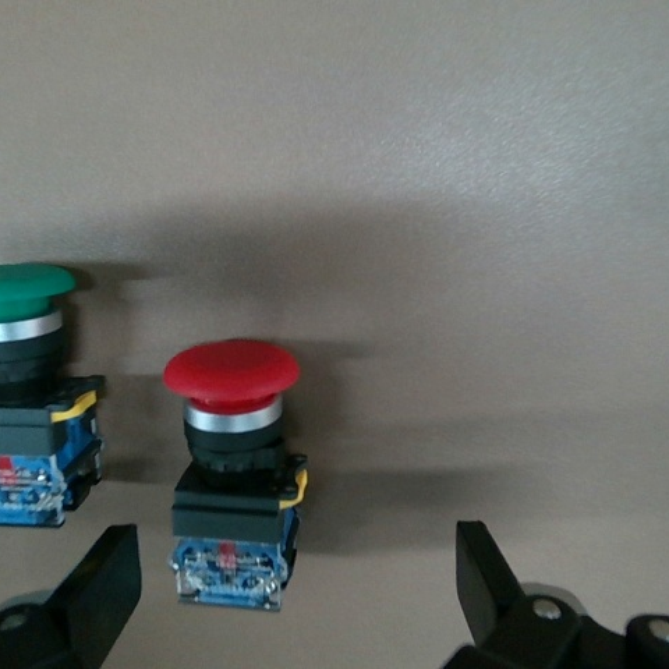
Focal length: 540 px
object length the red button (millimeters) ... 38
